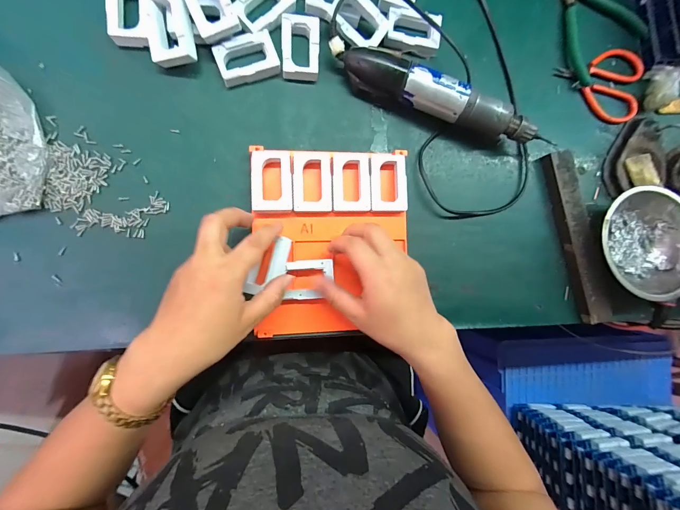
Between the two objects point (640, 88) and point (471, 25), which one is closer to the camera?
point (471, 25)

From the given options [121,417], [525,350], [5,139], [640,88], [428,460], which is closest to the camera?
[428,460]

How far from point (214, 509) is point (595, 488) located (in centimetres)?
62.6

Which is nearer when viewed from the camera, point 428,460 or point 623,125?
point 428,460

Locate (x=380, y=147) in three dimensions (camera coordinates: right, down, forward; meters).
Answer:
(0.046, -0.120, 0.348)

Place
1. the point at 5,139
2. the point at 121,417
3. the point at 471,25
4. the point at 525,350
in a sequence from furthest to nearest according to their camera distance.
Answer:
1. the point at 525,350
2. the point at 471,25
3. the point at 5,139
4. the point at 121,417

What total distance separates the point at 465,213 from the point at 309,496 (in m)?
0.303

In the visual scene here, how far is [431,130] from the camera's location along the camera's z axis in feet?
1.175

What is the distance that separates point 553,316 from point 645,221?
166mm

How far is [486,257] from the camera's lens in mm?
361

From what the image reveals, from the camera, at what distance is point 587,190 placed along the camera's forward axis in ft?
1.277

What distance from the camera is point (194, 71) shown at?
1.061 feet

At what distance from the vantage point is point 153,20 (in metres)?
0.299

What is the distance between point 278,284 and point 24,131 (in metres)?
0.277

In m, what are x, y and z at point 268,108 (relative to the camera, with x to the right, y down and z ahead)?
(-0.077, -0.157, 0.335)

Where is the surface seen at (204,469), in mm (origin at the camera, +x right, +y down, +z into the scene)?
(-82, 129, 188)

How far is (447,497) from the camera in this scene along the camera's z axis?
7.65 inches

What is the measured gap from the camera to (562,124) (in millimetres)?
386

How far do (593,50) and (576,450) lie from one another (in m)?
0.624

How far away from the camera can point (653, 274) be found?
0.380 metres

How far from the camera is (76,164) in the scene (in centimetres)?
30.0

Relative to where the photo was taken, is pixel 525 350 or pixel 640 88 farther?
pixel 525 350

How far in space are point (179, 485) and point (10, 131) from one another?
341mm
